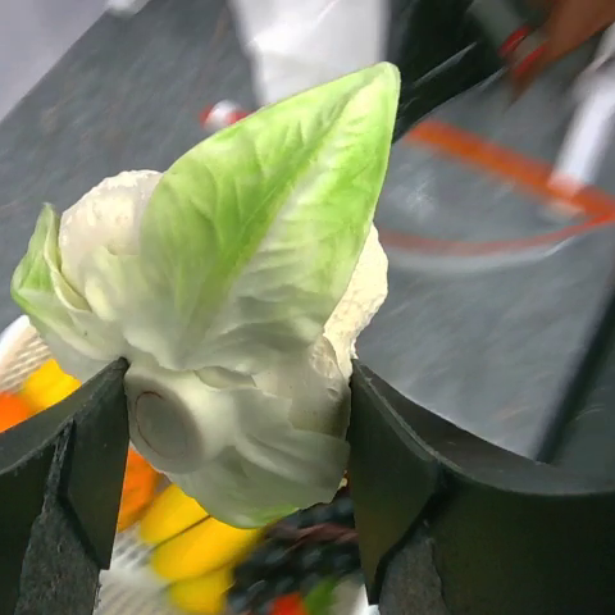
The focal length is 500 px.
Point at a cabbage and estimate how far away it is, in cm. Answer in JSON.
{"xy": [236, 294], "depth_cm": 11.2}
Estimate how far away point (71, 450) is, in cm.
9.2
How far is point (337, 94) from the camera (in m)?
0.11
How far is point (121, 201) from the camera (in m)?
0.13
